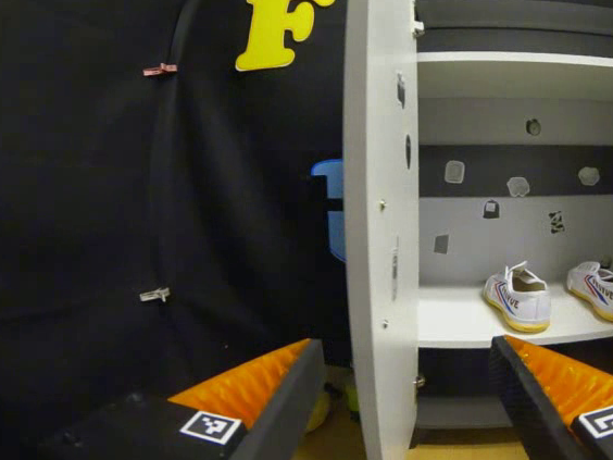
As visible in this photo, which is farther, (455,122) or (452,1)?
(455,122)

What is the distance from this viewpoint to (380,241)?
0.749ft

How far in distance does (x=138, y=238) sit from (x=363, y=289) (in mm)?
835

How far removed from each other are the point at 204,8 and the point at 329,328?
1.207m

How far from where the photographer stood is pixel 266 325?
3.258 ft

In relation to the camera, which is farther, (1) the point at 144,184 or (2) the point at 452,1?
(1) the point at 144,184

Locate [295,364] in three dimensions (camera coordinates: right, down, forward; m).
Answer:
(-0.008, 0.063, 0.134)

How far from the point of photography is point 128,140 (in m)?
0.841

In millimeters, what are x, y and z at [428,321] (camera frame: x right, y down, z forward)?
(184, 171, 513)

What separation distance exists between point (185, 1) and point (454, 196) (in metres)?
1.151

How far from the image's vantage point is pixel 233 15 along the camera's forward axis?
35.09 inches

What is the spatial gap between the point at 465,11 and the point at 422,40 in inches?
5.26

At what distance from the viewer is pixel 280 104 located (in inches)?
34.98

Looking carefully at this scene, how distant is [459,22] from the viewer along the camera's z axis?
52.1cm

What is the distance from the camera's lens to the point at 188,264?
0.970m

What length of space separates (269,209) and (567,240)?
2.434 ft

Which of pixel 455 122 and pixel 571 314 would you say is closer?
pixel 571 314

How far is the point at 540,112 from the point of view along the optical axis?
21.58 inches

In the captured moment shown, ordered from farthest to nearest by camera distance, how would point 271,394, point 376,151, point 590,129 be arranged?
1. point 590,129
2. point 376,151
3. point 271,394

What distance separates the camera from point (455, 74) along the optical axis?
0.448 meters

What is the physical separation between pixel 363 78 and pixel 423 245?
57.6cm

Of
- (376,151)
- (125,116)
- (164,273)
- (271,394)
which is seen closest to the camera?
(271,394)

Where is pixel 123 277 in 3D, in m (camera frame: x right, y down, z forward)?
(-0.486, 0.155, 0.815)
